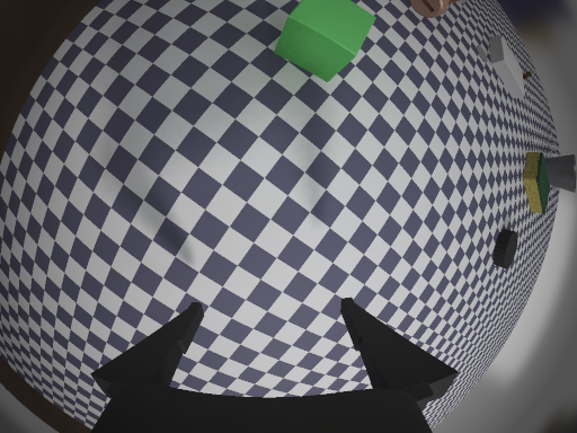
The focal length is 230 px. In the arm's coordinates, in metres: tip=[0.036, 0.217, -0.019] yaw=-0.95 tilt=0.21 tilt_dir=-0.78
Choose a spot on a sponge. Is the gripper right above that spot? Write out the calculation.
Sponge: pixel (536, 182)
Going straight down, the gripper lands at: (262, 285)
Error right in the picture ≈ 0.409 m
Error up in the picture ≈ 0.069 m
Picture right, in the arm's axes = (cos(yaw), sin(yaw)) = (cos(-0.95), sin(-0.95)) = (0.582, -0.813)
Picture up, in the arm's axes = (-sin(yaw), cos(yaw)) = (0.813, 0.582)
Move = error right × picture right + error up × picture up = 0.409 × (0.582, -0.813) + 0.069 × (0.813, 0.582) = (0.294, -0.292) m
Goal = tip + move = (0.036, 0.217) + (0.294, -0.292) = (0.330, -0.075) m
Distance to move = √(0.294² + (-0.292)²) = 0.414 m
Lined up (within 0.02 m)? 0.414 ≥ 0.02, so no
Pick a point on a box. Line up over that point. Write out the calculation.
Box: pixel (498, 71)
Going straight down, the gripper lands at: (262, 285)
Error right in the picture ≈ 0.338 m
Error up in the picture ≈ 0.228 m
Picture right, in the arm's axes = (cos(yaw), sin(yaw)) = (cos(-0.95), sin(-0.95)) = (0.582, -0.813)
Picture up, in the arm's axes = (-sin(yaw), cos(yaw)) = (0.813, 0.582)
Move = error right × picture right + error up × picture up = 0.338 × (0.582, -0.813) + 0.228 × (0.813, 0.582) = (0.382, -0.142) m
Goal = tip + move = (0.036, 0.217) + (0.382, -0.142) = (0.418, 0.075) m
Distance to move = √(0.382² + (-0.142)²) = 0.408 m
Lined up to begin with (within 0.02 m)? 0.408 ≥ 0.02, so no
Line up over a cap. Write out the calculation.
Cap: pixel (505, 248)
Going straight down, the gripper lands at: (262, 285)
Error right in the picture ≈ 0.301 m
Error up in the picture ≈ -0.020 m, ignoring height (the point only appears above the landing spot because of the viewpoint)
Picture right, in the arm's axes = (cos(yaw), sin(yaw)) = (cos(-0.95), sin(-0.95)) = (0.582, -0.813)
Picture up, in the arm's axes = (-sin(yaw), cos(yaw)) = (0.813, 0.582)
Move = error right × picture right + error up × picture up = 0.301 × (0.582, -0.813) + (-0.020) × (0.813, 0.582) = (0.159, -0.256) m
Goal = tip + move = (0.036, 0.217) + (0.159, -0.256) = (0.195, -0.039) m
Distance to move = √(0.159² + (-0.256)²) = 0.301 m
Lined up to begin with (within 0.02 m)? 0.301 ≥ 0.02, so no
